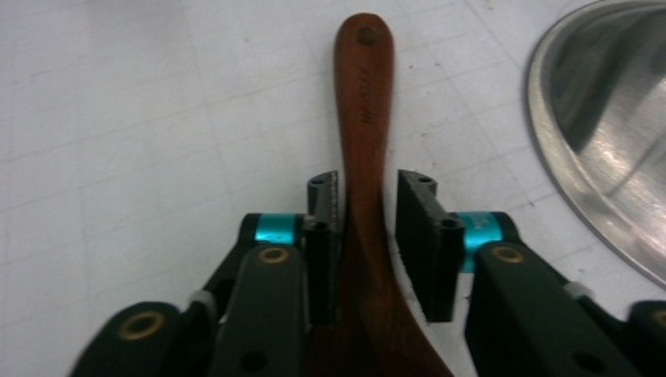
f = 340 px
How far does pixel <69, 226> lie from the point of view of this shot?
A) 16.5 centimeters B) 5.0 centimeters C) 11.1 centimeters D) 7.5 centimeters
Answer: C
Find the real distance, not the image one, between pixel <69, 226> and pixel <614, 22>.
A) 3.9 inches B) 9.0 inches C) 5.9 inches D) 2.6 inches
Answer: B
